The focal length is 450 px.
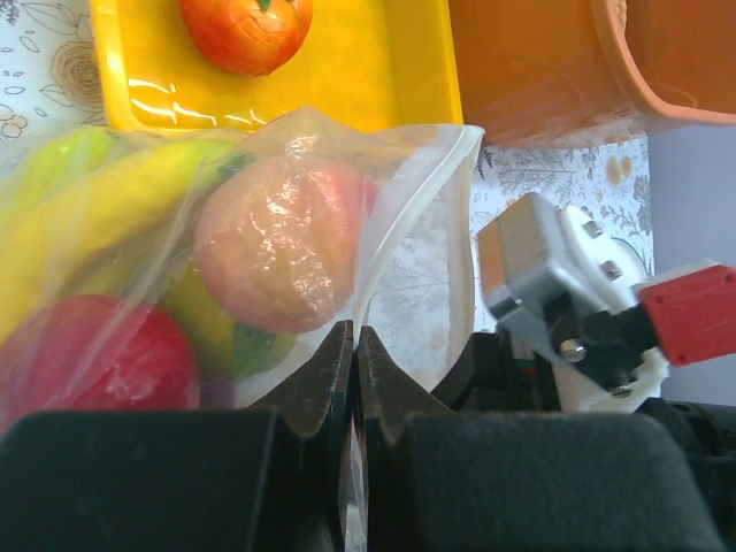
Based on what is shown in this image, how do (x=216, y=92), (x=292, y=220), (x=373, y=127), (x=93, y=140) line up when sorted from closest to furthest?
1. (x=292, y=220)
2. (x=93, y=140)
3. (x=216, y=92)
4. (x=373, y=127)

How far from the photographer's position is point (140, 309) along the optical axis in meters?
0.190

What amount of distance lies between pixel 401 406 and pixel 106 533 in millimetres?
58

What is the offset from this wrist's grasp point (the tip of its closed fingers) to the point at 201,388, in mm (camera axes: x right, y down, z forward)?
(-67, 29, 46)

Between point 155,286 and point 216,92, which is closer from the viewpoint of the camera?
point 155,286

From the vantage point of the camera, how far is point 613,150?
2.009ft

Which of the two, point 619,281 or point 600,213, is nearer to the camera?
point 619,281

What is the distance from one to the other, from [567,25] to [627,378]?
278mm

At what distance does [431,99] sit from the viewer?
0.356 meters

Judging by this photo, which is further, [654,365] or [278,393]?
[654,365]

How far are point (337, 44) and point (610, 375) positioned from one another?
1.087 ft

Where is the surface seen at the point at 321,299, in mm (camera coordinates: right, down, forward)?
(-14, 7, 167)

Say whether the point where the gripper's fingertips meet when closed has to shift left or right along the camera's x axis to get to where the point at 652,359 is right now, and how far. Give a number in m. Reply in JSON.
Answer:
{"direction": "right", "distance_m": 0.076}

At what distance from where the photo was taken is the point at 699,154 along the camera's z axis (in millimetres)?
657

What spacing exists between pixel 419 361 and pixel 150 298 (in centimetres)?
25.8

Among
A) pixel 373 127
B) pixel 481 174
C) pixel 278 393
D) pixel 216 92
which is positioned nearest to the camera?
pixel 278 393

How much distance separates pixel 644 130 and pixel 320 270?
384mm

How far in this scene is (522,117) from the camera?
37.5 cm

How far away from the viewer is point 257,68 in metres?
0.274

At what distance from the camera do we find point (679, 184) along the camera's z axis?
67.9 cm

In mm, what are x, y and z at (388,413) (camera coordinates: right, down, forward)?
(5, 23, 77)

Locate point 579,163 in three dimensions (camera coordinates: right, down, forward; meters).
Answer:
(0.275, -0.146, 0.560)

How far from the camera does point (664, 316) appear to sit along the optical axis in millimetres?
100

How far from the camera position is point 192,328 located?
0.191 m

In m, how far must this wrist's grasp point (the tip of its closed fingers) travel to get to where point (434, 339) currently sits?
0.270

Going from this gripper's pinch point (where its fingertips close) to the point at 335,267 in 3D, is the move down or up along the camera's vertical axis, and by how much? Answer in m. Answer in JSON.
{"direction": "up", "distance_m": 0.023}

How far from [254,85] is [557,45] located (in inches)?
8.40
